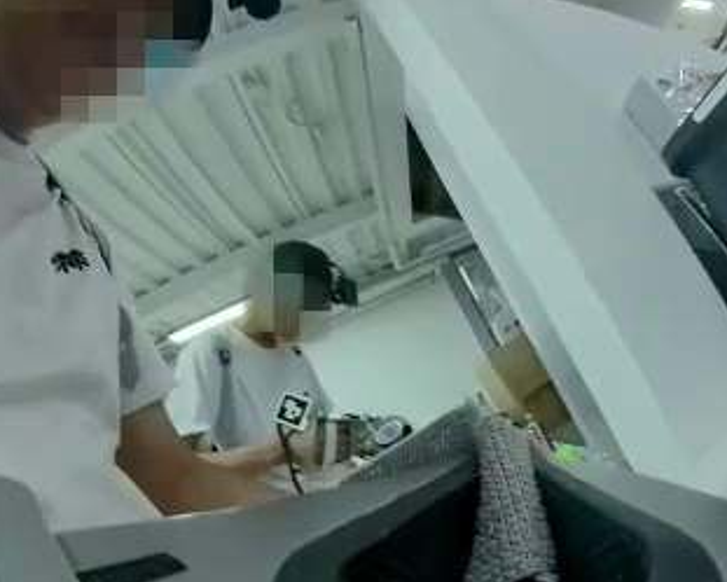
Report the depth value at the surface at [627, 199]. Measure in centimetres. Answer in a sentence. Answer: The z-distance from the camera to the surface at [627, 199] is 48.7 centimetres.
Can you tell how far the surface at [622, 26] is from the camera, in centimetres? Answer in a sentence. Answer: The surface at [622, 26] appears at a camera distance of 186.5 centimetres.
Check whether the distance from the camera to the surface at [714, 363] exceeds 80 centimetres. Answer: no
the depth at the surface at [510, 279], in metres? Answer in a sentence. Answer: From where the picture was taken, the surface at [510, 279] is about 1.456 metres away.
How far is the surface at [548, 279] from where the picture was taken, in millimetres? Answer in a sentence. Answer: The depth of the surface at [548, 279] is 591 millimetres.
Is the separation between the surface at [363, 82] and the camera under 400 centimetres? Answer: yes
